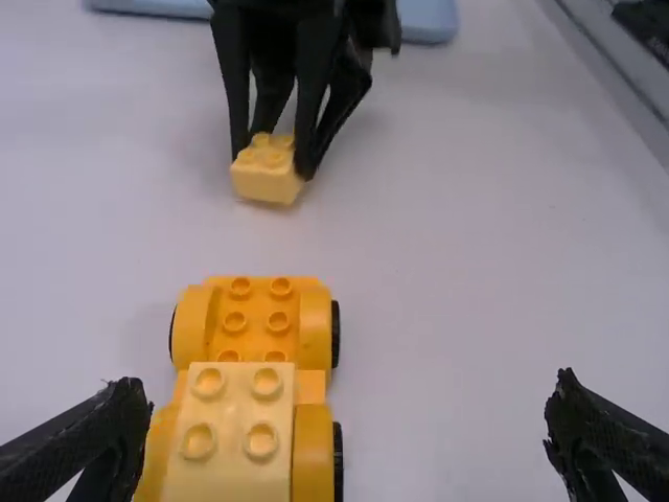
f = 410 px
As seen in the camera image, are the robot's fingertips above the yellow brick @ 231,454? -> yes
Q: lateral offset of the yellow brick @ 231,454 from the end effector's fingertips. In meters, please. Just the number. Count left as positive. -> 0.030
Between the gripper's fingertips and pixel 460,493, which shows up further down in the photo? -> pixel 460,493
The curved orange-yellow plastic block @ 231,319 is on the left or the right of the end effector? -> left
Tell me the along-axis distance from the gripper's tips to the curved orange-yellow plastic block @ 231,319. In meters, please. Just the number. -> 0.056
